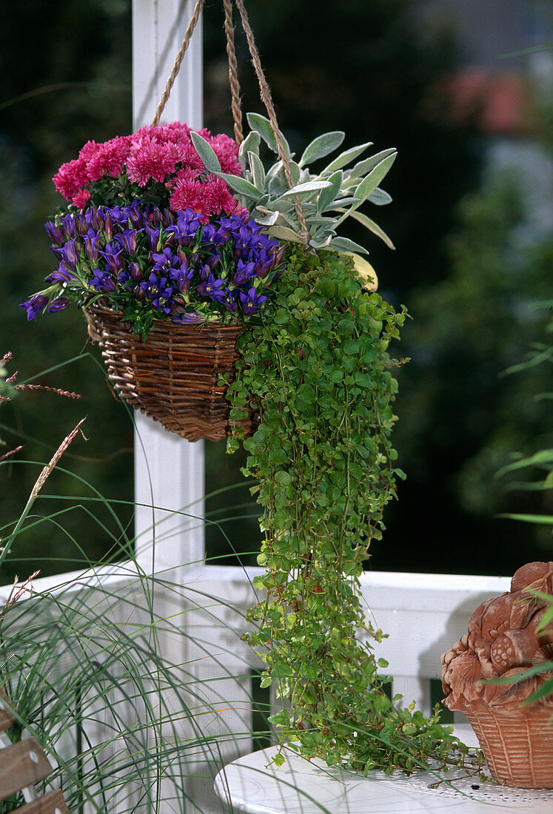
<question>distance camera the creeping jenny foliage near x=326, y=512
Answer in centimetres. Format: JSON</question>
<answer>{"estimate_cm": 139.4}</answer>
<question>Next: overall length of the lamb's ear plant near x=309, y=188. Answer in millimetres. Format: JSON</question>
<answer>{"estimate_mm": 227}</answer>
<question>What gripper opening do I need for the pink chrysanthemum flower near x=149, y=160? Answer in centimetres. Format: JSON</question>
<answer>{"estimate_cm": 5.6}</answer>
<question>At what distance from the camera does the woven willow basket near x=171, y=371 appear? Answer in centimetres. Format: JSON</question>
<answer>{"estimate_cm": 132.3}</answer>
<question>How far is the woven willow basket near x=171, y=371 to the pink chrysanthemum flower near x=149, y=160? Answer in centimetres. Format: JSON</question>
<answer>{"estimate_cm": 23.4}</answer>
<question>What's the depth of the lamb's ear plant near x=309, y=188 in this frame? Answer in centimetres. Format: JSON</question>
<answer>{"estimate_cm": 128.8}</answer>
